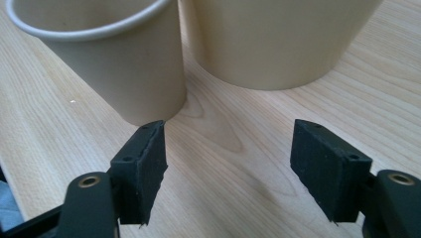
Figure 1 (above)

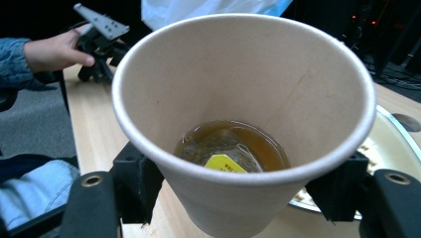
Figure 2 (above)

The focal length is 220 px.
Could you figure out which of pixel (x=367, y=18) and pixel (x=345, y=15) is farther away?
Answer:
Pixel (x=367, y=18)
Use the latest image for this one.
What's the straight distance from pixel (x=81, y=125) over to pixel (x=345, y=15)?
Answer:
177.9cm
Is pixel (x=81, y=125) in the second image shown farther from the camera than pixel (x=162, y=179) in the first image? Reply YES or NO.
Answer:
YES
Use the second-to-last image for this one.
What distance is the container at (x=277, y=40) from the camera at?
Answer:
12.3cm
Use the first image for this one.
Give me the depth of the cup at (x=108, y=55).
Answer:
8.7cm
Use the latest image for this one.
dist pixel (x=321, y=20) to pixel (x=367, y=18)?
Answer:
54.4cm
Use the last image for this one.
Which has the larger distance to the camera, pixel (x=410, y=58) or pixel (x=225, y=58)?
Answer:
Pixel (x=410, y=58)
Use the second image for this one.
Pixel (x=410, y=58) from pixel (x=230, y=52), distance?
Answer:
230.3cm
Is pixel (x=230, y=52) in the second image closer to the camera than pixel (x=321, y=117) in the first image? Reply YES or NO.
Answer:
YES
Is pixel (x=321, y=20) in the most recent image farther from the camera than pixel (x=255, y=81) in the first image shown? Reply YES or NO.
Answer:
YES
